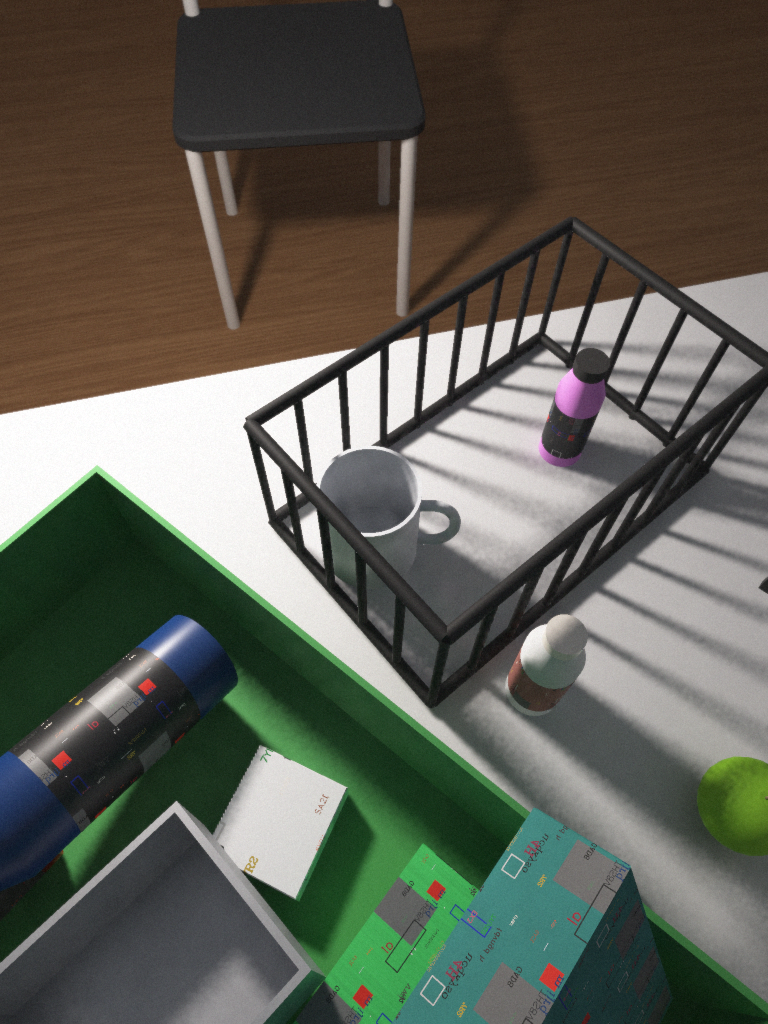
Relative to the box at (x=280, y=821), how far back does the spot at (x=748, y=118) sit?
Answer: 1504 millimeters
Please tell me the depth of the spot at (x=286, y=530) as seen from the camera.
Answer: 703 millimeters
closer one? the spot at (x=597, y=885) / the bottle at (x=575, y=408)
Answer: the spot at (x=597, y=885)
camera distance: the spot at (x=69, y=865) less than the mug at (x=380, y=506)?
Answer: yes
